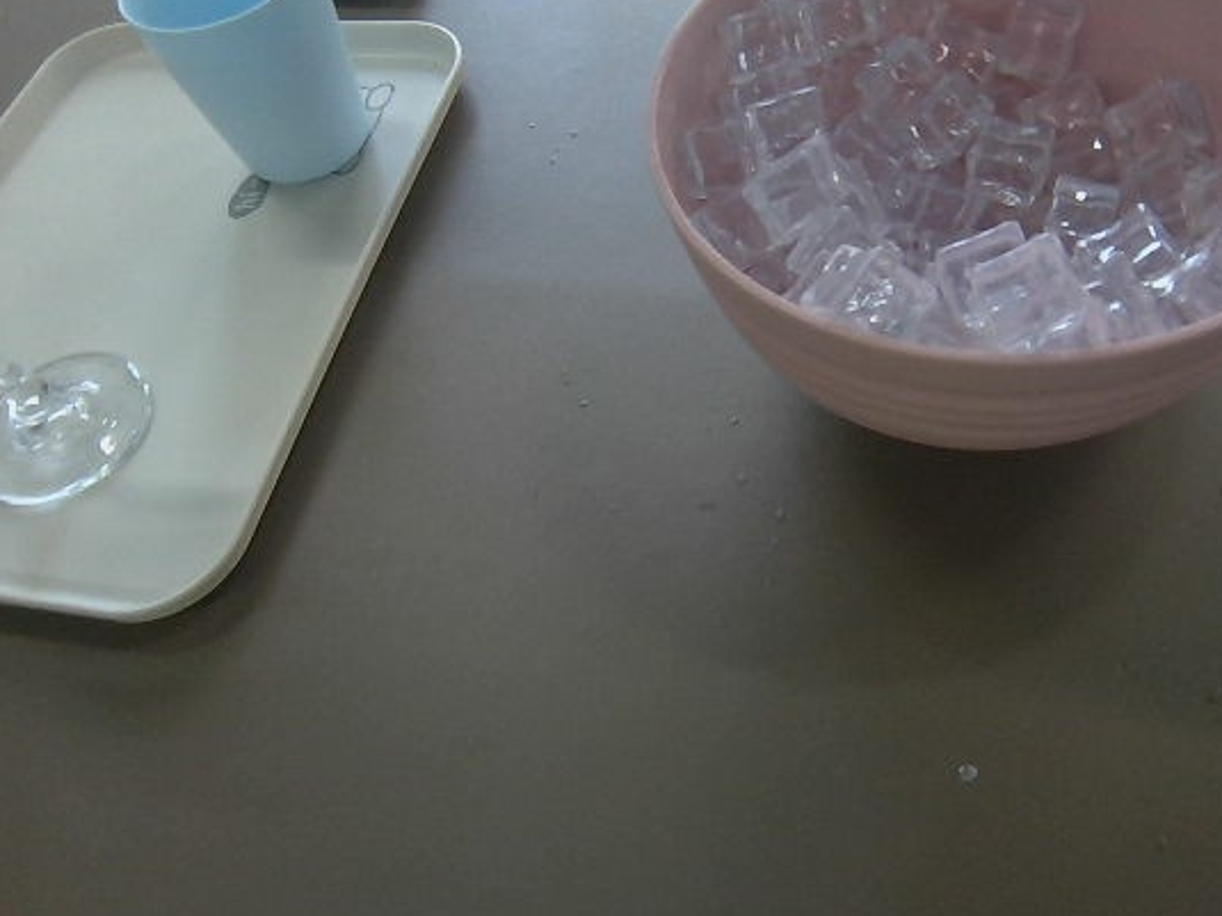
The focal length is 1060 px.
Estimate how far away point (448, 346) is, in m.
0.382
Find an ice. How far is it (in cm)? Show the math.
Pixel: (1040, 33)
Endpoints: (1006, 29), (1075, 46)
Span in pixels = √((1075 − 1006)² + (46 − 29)²) = 71 px
Actual span ≈ 2.1 cm
Distance = focal length × actual span ÷ span in pixels = 1060 × 2.1 ÷ 71 = 31.4 cm
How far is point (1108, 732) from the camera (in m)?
0.277
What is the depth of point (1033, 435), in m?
0.262
